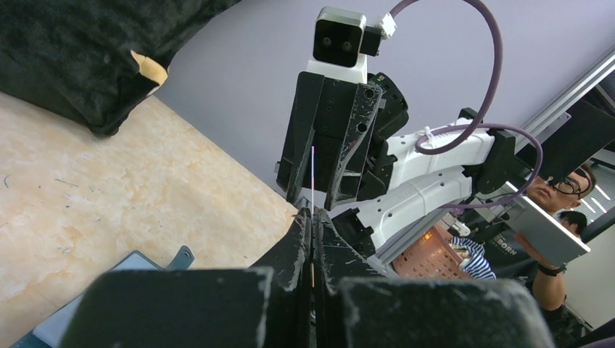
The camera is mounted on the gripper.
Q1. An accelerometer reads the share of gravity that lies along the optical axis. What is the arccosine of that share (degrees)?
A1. 73°

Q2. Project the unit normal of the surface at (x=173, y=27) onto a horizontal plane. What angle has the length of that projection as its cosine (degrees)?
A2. 14°

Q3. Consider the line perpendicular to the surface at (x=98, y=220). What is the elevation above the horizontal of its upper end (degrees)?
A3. 90°

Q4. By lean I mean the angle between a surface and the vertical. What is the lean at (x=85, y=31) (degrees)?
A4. 16°

